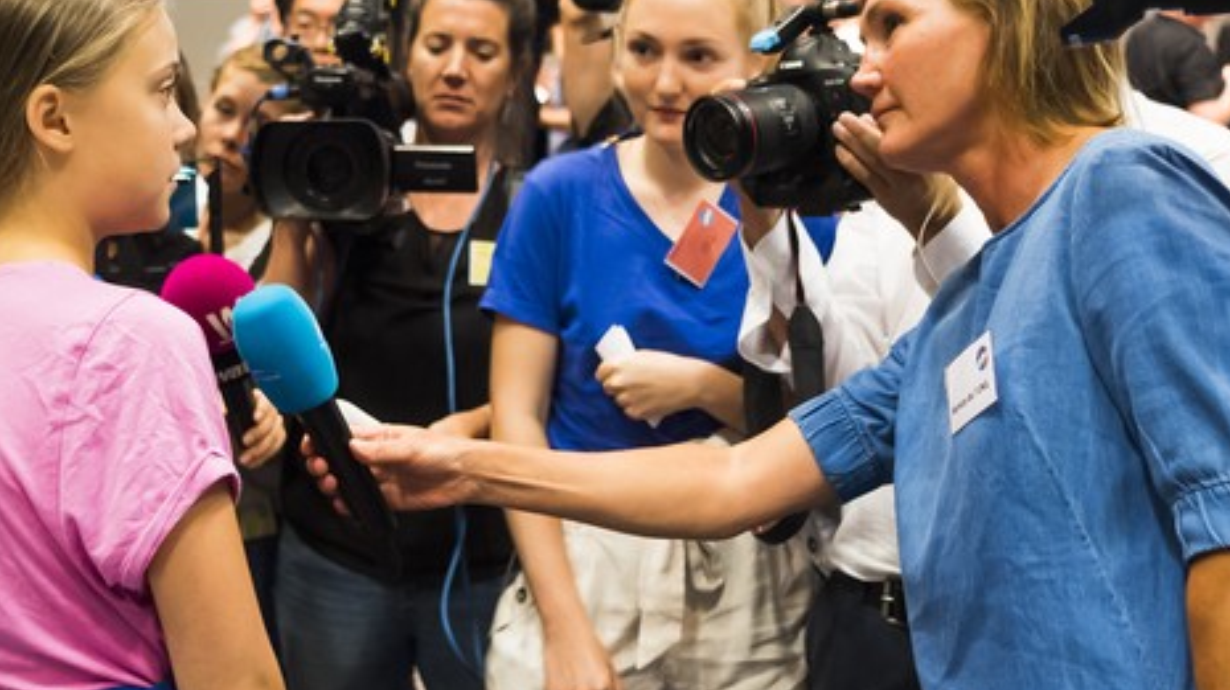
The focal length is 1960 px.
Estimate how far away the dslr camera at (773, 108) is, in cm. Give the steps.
Opposite edges: (818, 2), (818, 216)
Actual size ≈ 21.8 cm
Apparent size = 216 - 2 = 214 px
Distance = focal length * actual size / apparent size = 1960 * 21.8 / 214 = 199.7 cm
